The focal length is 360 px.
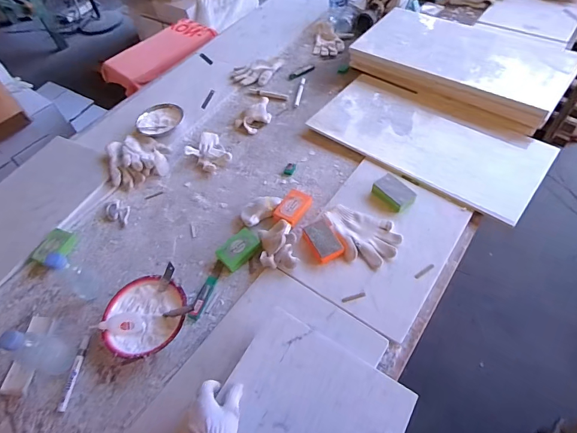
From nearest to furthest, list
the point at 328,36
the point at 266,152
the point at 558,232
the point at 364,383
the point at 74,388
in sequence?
the point at 364,383, the point at 74,388, the point at 266,152, the point at 328,36, the point at 558,232

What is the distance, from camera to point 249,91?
4.117ft

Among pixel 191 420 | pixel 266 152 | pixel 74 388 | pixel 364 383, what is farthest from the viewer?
pixel 266 152

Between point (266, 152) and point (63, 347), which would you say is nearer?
point (63, 347)

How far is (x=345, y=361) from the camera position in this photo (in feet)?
2.21

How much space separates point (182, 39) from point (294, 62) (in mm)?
901

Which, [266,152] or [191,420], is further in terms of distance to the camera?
[266,152]

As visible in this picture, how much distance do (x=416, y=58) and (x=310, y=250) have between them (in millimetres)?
840

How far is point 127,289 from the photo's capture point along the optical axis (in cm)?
81.0

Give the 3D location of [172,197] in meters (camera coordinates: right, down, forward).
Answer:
(-0.325, -0.053, 1.012)

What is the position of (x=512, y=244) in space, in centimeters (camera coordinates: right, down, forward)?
(105.3, 13.1, 170.3)

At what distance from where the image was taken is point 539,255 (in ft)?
5.46

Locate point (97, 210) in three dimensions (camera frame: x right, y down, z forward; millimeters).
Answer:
(-527, -17, 999)

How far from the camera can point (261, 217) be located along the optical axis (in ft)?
2.98

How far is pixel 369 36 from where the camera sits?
124.6cm

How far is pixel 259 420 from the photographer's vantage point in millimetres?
621

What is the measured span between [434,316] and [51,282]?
1423 millimetres

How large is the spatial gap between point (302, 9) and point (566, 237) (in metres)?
1.59

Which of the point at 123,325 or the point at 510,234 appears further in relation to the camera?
the point at 510,234

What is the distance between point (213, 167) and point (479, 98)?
83.4 centimetres

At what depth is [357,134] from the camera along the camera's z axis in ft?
3.50

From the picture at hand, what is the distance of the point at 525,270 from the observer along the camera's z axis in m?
1.65

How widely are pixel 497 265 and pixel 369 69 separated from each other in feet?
3.62
